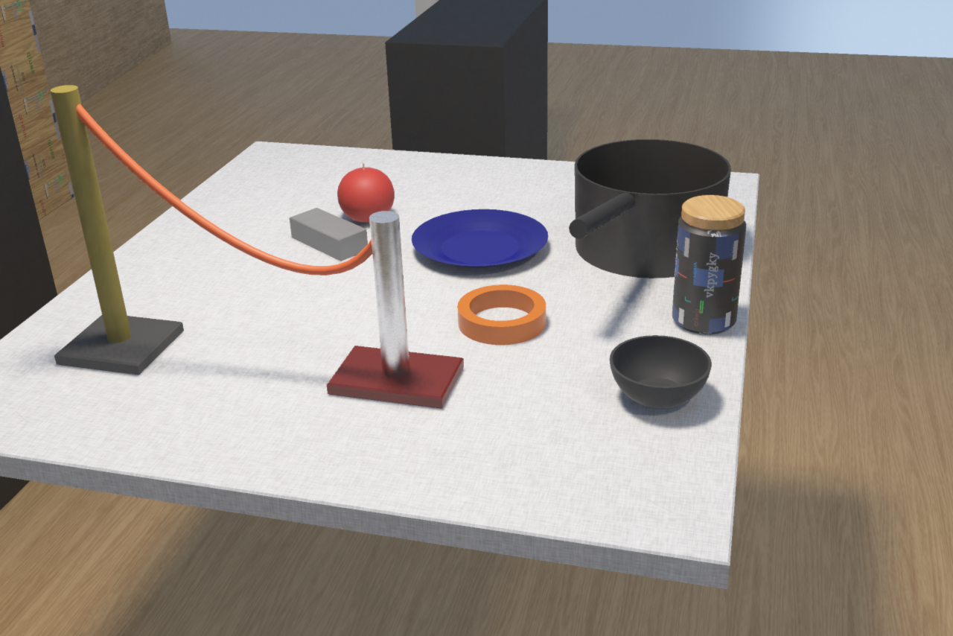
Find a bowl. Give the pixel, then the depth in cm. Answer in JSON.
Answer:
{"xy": [660, 369], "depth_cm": 112.3}

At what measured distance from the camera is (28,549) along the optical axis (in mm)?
2255

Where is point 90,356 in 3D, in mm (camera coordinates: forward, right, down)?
(1174, -431, 43)

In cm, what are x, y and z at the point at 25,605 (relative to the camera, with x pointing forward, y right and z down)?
(210.8, -90.3, 57.6)

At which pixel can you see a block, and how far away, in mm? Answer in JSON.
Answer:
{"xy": [328, 234], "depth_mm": 1402}

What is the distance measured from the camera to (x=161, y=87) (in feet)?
17.282

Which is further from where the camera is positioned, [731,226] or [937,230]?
[937,230]

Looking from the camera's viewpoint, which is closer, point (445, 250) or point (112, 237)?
point (445, 250)

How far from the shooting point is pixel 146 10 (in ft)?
18.737

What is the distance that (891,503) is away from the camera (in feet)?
7.567

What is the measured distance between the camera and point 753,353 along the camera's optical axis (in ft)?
9.433

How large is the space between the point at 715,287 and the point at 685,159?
32.6cm

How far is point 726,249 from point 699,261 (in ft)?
0.105

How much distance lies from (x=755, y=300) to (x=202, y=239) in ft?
6.758

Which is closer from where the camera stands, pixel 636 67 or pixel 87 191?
pixel 87 191

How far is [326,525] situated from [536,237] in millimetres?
580

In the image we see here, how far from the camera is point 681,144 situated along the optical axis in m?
1.434

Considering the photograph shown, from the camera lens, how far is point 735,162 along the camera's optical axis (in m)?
4.133

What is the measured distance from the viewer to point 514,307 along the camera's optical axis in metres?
1.273
